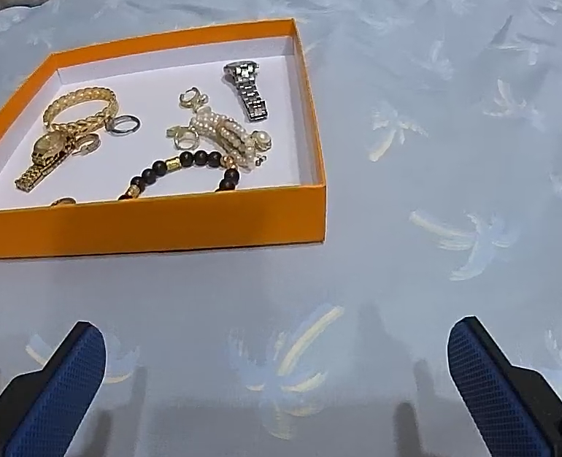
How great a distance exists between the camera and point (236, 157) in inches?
9.44

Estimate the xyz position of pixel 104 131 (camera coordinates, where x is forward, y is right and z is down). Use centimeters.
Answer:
(28.2, -11.8, -6.4)

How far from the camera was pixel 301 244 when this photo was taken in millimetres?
197

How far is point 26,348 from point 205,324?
79 mm

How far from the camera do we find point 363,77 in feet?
1.003

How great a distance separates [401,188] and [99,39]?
351 mm

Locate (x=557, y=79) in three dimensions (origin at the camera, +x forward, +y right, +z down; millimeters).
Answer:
(292, 218, -113)

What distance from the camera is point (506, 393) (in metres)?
0.077

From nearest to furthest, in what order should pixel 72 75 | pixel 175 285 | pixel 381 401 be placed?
1. pixel 381 401
2. pixel 175 285
3. pixel 72 75

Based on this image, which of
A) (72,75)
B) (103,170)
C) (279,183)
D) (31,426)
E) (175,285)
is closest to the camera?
(31,426)

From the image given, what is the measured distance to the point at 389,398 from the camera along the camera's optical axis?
14.2 cm

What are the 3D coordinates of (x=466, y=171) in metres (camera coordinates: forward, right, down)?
(0.224, 0.098, -0.029)

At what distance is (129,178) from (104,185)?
15 mm

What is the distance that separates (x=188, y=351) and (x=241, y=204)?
6.1cm

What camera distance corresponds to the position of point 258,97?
0.279m

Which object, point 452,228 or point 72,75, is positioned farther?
point 72,75

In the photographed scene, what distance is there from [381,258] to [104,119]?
20.9cm

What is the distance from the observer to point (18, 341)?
0.166 metres

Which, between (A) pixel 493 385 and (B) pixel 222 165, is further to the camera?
(B) pixel 222 165

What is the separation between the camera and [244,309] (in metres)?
0.175

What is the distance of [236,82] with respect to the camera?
30.0 centimetres

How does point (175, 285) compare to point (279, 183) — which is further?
point (279, 183)

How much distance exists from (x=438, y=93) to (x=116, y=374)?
25.9cm
